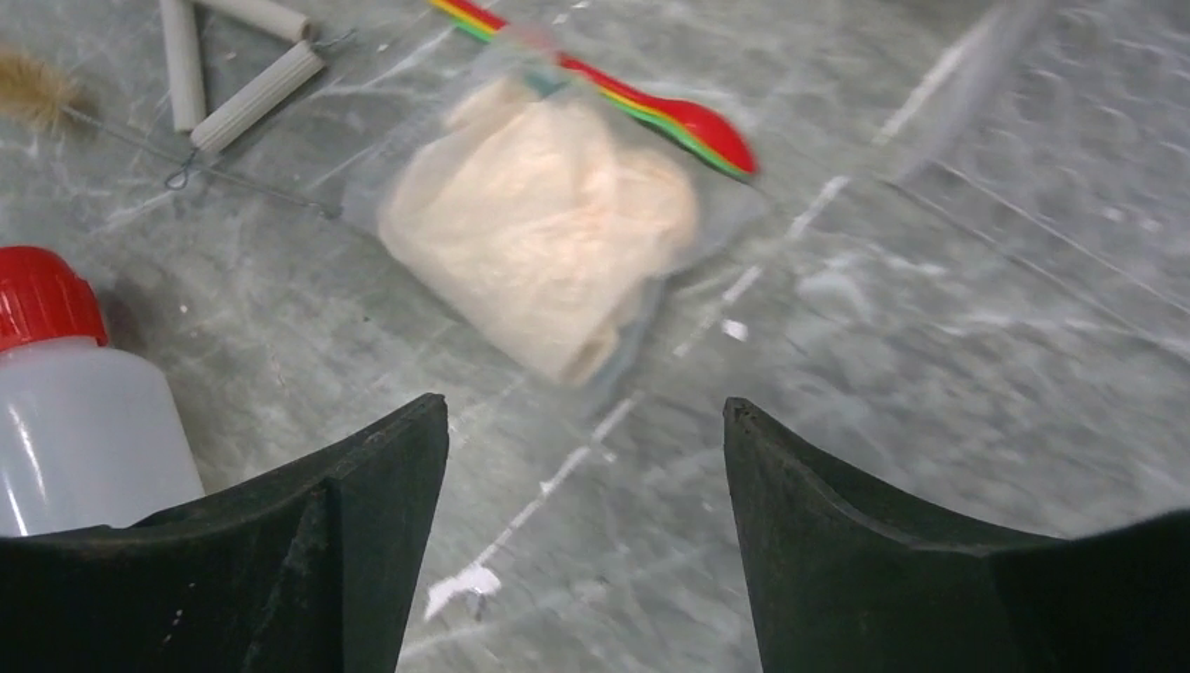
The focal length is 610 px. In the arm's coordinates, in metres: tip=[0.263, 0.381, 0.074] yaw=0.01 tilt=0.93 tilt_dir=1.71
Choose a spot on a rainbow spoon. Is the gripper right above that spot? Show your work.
Rainbow spoon: pixel (684, 119)
Spot straight below the gripper: (620, 396)
Offset right in the picture: about 0.022 m
Offset up in the picture: about 0.093 m
Picture right, in the arm's axes = (cos(yaw), sin(yaw)) = (cos(0.01), sin(0.01)) = (1.000, 0.010)
Picture up, in the arm's axes = (-sin(yaw), cos(yaw)) = (-0.010, 1.000)
Move = offset right * picture right + offset up * picture up = 0.022 * (1.000, 0.010) + 0.093 * (-0.010, 1.000) = (0.021, 0.093) m
Target = tip + move = (0.263, 0.381) + (0.021, 0.093) = (0.284, 0.474) m
Length of the move = sqrt(0.021^2 + 0.093^2) = 0.095 m
Lined up (within 0.02 m)? 0.095 >= 0.02, so no
